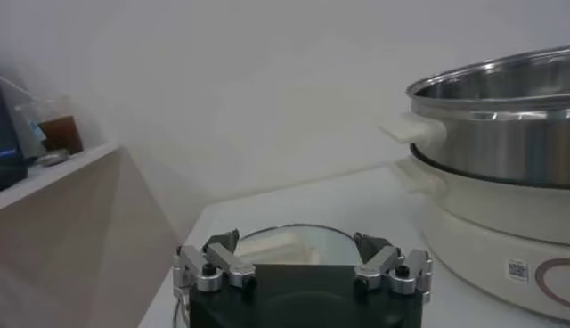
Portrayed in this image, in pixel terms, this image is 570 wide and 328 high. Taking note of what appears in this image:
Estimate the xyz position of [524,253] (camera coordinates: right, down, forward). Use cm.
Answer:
(21.7, 8.0, 26.4)

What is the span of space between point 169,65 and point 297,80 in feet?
0.930

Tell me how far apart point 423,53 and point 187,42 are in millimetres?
501

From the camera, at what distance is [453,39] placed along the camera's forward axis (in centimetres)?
60.3

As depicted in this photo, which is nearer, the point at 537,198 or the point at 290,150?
the point at 537,198

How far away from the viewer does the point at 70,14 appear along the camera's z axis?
61.2 cm

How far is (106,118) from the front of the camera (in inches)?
26.89

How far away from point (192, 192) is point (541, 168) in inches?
26.60

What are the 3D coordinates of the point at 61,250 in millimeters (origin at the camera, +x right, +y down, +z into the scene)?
(-629, 238, 808)

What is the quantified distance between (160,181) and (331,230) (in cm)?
45.9

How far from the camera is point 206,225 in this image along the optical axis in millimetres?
632

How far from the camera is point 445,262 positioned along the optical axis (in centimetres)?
36.1

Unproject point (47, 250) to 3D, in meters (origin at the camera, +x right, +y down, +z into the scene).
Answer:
(-0.667, 0.238, 0.809)

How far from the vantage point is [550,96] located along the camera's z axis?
0.209 m

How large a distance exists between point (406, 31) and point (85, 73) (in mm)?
706

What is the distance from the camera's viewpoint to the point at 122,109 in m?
0.675

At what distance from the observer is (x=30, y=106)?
61.4 centimetres

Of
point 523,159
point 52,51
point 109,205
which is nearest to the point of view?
point 523,159

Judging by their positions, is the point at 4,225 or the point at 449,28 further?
the point at 4,225

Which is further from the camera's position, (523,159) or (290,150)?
(290,150)

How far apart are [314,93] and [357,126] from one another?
12.4 cm

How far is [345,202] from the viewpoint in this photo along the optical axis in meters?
0.581

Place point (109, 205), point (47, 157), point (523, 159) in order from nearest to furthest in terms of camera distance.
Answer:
point (523, 159) < point (47, 157) < point (109, 205)
